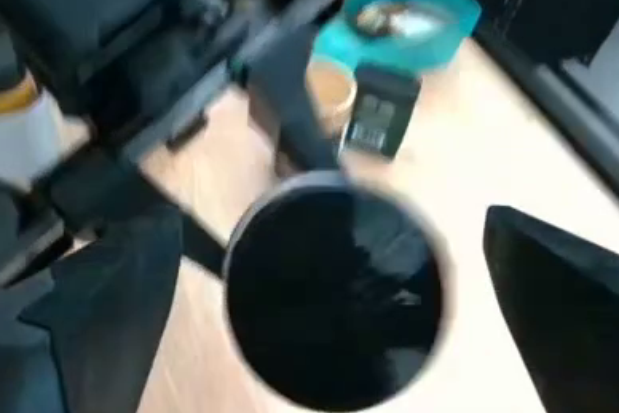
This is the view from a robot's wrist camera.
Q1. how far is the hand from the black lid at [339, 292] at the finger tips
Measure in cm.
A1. The distance from the fingertips to the black lid at [339, 292] is 1.7 cm.

